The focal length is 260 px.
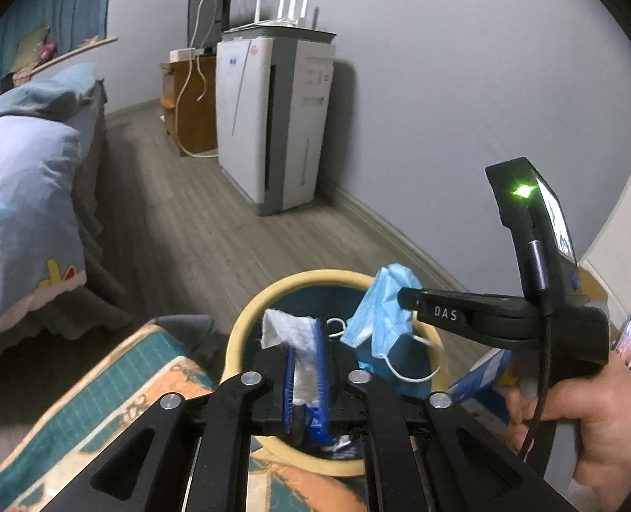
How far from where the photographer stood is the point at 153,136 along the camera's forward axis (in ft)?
4.339

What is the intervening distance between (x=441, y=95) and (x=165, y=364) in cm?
72.3

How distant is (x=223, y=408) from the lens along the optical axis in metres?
0.060

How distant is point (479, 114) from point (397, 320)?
20.02 inches

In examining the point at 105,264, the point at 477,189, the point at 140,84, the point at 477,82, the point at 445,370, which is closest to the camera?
the point at 445,370

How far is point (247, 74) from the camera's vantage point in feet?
1.861

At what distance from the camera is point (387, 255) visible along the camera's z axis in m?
0.797

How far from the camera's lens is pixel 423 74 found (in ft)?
1.586

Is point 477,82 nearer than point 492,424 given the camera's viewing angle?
No

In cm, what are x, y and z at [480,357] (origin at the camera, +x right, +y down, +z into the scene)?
(44.5, 26.9, 56.8)

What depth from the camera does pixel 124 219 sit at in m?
0.751

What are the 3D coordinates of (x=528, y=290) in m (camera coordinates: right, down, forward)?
(0.099, 0.015, 0.092)

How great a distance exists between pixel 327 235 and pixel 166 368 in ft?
2.107

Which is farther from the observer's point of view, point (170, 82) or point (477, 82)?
point (170, 82)

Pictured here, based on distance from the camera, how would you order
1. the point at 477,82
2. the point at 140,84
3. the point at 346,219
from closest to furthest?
the point at 477,82 < the point at 346,219 < the point at 140,84

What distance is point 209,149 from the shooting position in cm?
117.3

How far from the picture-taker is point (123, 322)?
44.9cm

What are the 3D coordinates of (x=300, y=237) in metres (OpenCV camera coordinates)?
(-0.046, -0.055, 0.801)

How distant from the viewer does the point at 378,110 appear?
2.101 ft

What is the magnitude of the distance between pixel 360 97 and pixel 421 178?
299 mm

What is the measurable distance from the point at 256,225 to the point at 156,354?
59.5 cm

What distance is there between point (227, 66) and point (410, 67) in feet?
1.775

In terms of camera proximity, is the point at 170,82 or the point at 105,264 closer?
the point at 105,264
